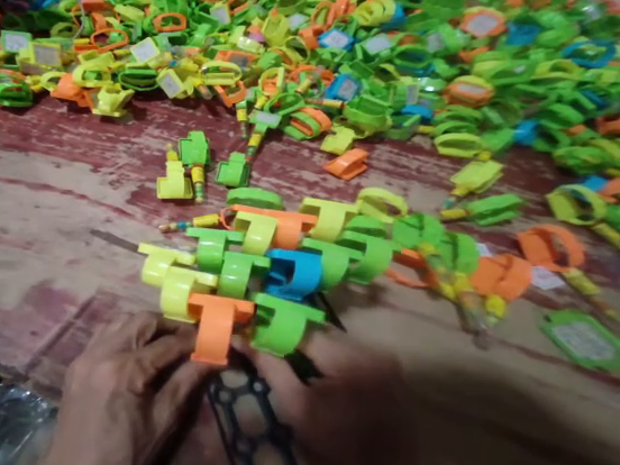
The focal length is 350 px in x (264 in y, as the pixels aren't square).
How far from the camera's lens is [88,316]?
255 mm

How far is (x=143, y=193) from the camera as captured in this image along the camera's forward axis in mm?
340

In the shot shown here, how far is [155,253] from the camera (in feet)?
0.63

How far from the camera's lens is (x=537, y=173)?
59.7cm

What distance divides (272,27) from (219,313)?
607 mm

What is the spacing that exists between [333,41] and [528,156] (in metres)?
0.36

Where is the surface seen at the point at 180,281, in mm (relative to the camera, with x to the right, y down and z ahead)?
(-68, 35, 185)

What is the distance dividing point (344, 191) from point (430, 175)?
13.7 cm

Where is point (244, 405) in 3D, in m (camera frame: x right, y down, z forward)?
(-0.049, 0.154, 0.269)

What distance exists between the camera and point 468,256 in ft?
1.28

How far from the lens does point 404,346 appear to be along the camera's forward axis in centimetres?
34.4

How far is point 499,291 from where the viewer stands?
387 millimetres

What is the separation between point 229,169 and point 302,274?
21.1 centimetres

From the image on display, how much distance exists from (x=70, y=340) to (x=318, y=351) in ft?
0.58

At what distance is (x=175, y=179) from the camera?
0.32 meters

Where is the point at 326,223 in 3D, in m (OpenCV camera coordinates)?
(0.008, -0.008, 0.243)

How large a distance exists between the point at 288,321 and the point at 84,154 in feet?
1.08

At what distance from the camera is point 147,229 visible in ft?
1.04
